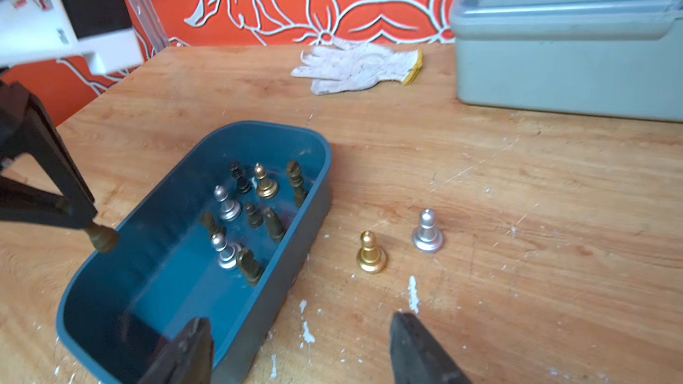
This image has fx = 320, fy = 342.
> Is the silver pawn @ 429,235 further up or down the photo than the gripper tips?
The silver pawn @ 429,235 is further up in the photo.
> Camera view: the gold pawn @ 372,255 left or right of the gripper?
Right, no doubt.
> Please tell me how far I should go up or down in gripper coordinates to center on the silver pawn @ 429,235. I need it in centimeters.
Shift 9.5 centimeters down.
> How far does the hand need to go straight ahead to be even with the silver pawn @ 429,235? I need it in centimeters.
Approximately 15.2 centimeters.
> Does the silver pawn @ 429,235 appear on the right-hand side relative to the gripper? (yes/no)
yes
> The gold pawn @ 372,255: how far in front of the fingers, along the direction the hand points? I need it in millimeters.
Looks like 143 millimeters.
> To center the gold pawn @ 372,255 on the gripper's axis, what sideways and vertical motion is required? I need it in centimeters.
It's 5.9 centimeters right and 10.7 centimeters down.
